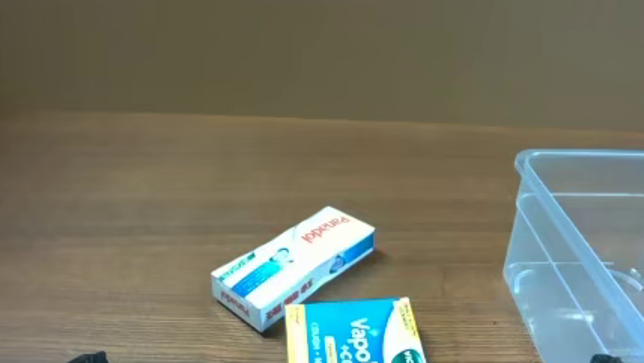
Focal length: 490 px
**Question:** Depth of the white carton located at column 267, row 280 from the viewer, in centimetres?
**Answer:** It's about 32.3 centimetres away.

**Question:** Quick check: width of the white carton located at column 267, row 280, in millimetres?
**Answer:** About 47 millimetres across.

